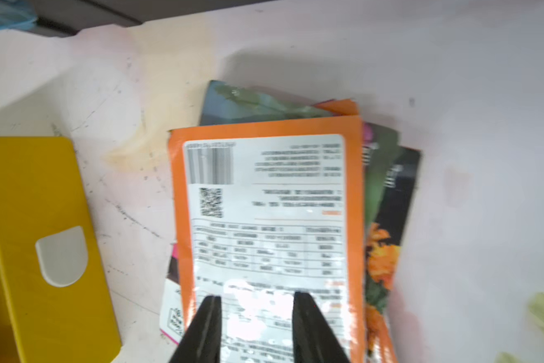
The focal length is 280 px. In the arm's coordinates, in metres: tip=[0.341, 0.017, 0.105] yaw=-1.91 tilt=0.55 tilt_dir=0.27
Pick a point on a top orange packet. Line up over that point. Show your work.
Top orange packet: at (269, 209)
Where the gripper would land: (293, 246)
Gap right in the image ≈ -0.014 m
Gap up in the image ≈ 0.018 m
Image right, in the arm's axes = (cos(yaw), sin(yaw)) = (cos(-1.91), sin(-1.91)) = (-0.333, -0.943)
Image up, in the arm's axes = (-sin(yaw), cos(yaw)) = (0.943, -0.333)
Move = gap right × image right + gap up × image up = -0.014 × (-0.333, -0.943) + 0.018 × (0.943, -0.333) = (0.022, 0.007) m
Target = tip + move = (0.341, 0.017) + (0.022, 0.007) = (0.363, 0.024) m
Distance to move = √(0.022² + 0.007²) = 0.023 m
Lined up already (within 0.02 m)? 0.023 ≥ 0.02, so no
